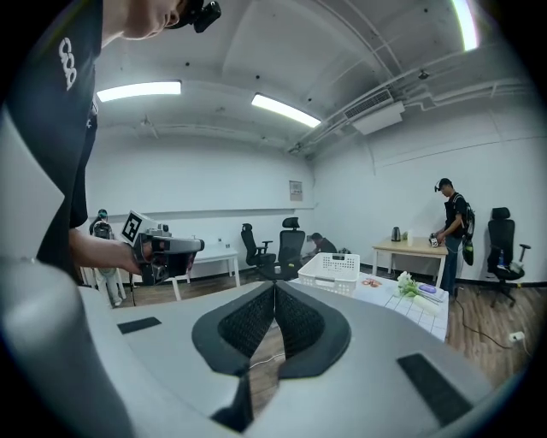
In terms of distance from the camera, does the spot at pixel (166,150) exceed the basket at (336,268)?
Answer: Yes.
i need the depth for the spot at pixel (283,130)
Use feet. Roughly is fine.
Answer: 9 ft.
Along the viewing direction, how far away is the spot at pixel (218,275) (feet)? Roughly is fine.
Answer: Roughly 8 ft.
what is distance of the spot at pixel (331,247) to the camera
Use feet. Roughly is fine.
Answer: 9 ft from the camera.
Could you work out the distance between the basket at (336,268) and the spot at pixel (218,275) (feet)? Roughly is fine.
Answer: About 9 ft.
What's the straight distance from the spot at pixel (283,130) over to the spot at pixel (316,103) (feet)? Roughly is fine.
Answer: Roughly 3 ft in a straight line.
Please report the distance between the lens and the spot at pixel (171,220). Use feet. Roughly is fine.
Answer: About 7 ft.
